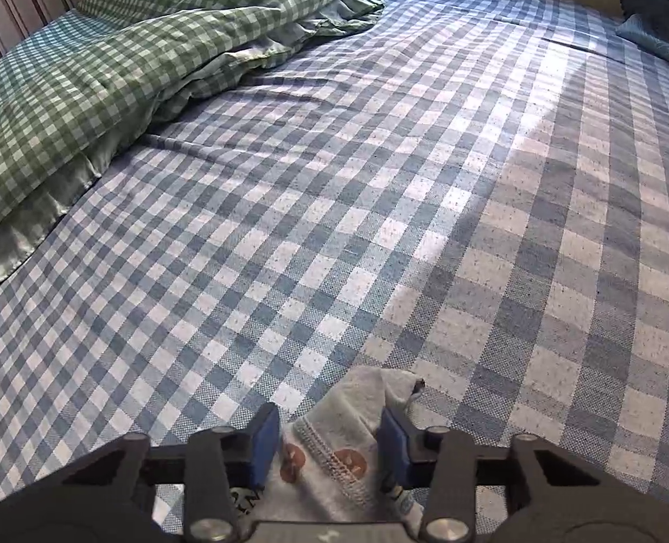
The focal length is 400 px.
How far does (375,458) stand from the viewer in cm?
13.2

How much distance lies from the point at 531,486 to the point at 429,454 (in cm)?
3.1

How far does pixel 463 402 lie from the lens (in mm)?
198

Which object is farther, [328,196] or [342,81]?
[342,81]

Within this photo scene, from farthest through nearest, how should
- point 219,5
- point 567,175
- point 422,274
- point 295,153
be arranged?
1. point 219,5
2. point 295,153
3. point 567,175
4. point 422,274

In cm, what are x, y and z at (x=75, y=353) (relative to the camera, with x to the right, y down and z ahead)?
(-19.8, 5.8, 25.7)

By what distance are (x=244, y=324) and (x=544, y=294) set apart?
0.192 metres

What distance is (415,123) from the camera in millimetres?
358

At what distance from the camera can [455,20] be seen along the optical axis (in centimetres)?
54.3

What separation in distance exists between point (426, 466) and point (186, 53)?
18.20 inches

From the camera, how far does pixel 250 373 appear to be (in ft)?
0.750

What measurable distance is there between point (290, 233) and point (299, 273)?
0.039 metres

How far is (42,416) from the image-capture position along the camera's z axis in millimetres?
225

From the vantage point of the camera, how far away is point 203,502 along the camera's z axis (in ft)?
0.193

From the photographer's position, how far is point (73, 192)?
0.368 meters

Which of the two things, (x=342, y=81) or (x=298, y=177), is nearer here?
(x=298, y=177)

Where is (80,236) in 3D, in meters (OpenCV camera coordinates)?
(-0.249, -0.040, 0.339)
